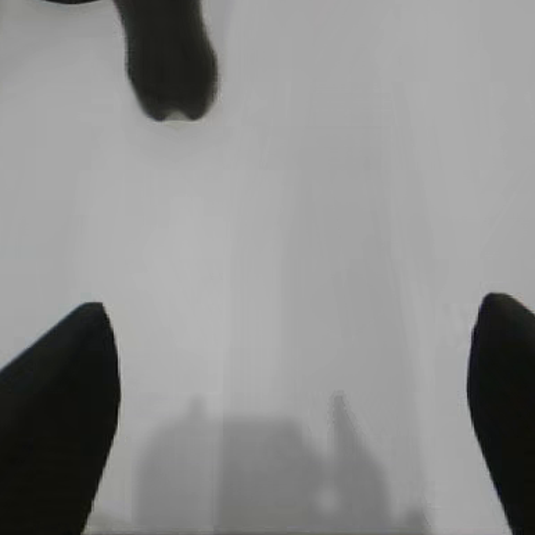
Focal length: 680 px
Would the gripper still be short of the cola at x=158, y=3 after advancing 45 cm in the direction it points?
No.
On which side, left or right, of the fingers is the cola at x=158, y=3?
left
